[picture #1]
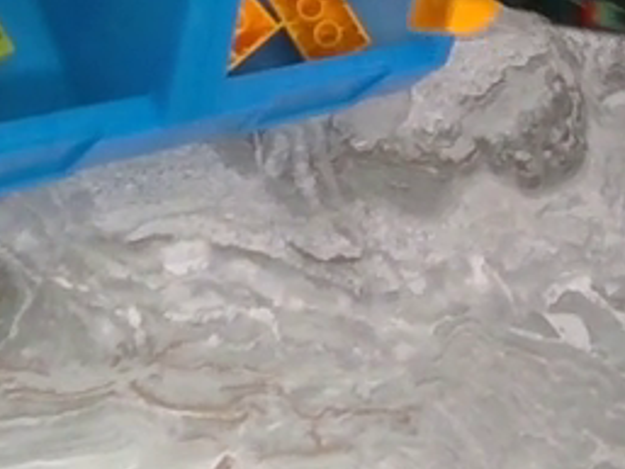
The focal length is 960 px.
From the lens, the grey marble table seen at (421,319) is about 48 cm away.
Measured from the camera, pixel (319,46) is 47 cm away.
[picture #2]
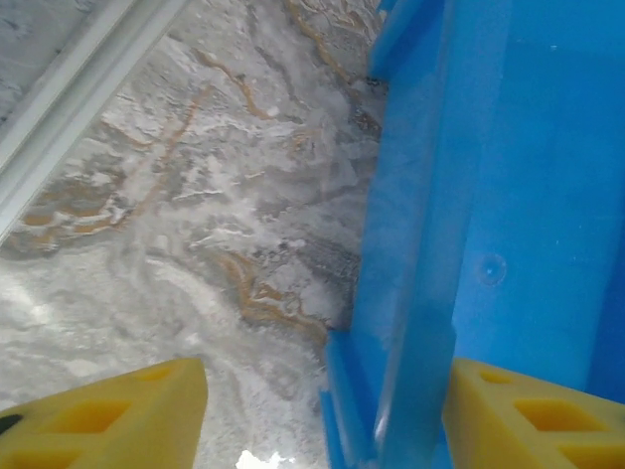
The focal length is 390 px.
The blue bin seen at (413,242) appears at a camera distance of 8 cm.
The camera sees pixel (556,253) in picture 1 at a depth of 55 cm.
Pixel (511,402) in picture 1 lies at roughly 49 cm from the camera.
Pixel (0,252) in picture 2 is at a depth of 18 cm.
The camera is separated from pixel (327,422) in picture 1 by 43 cm.
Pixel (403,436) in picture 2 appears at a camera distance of 8 cm.
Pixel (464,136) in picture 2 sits 8 cm from the camera.
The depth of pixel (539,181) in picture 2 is 19 cm.
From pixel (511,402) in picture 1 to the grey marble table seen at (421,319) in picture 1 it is 7 cm.
